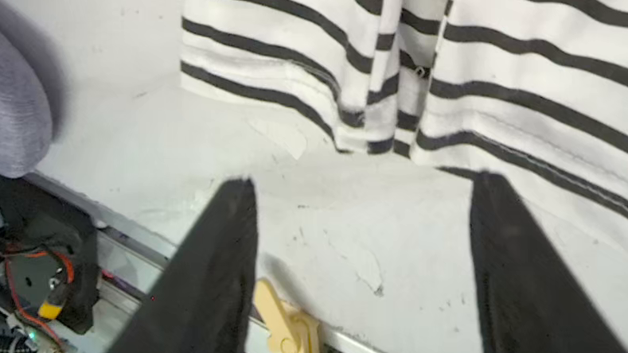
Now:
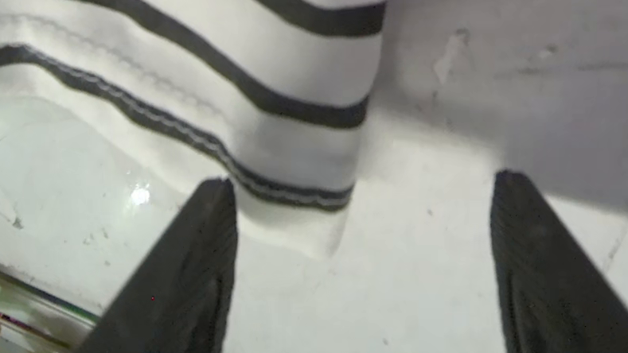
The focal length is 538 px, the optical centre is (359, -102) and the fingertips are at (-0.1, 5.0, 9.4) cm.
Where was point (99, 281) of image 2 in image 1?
[441, 346]
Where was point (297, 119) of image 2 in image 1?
out of view
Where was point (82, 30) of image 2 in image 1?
[515, 122]
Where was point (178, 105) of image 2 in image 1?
[590, 173]
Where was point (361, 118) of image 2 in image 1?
out of view
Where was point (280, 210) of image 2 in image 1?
out of view
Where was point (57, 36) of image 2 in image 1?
[498, 126]
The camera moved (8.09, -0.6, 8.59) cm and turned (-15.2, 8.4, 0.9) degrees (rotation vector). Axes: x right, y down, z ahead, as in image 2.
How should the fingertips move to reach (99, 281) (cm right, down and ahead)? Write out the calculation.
Match in image 1: (441, 346)
Lens distortion: small
With the camera's turn undone = (441, 346) rotated by (15.2, -8.4, -0.9) degrees = (360, 140)
Shift in x = 360 - 99 = 261 px
Pixels from centre = 360 - 359 = 1 px
Depth = (focal length × move right - pixels from centre × move ahead) / shift = (538 × 8.09 - 1 × 8.59) / 261 = (4352.42 - 8.59) / 261 = 4343.83 / 261 = 16.6 cm
Right of the camera ≈ -8.1 cm
Down from the camera ≈ 11.1 cm
Offset = (right, down, depth) - fingertips = (-8.1, 11.1, 16.6) - (-0.1, 5.0, 9.4) = (-8.0, 6.1, 7.2) cm
If I closed now, would that point be between the fingertips? no
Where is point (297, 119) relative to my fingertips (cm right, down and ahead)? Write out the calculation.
Match in image 1: out of view, so can't triangulate
Estimated depth ≈ 9.2 cm
Right of the camera ≈ -1.1 cm
Down from the camera ≈ 3.5 cm
Offset = (right, down, depth) - fingertips = (-1.1, 3.5, 9.2) - (-0.1, 5.0, 9.4) = (-1.0, -1.5, -0.2) cm
If I closed now, would that point be between the fingertips? maybe
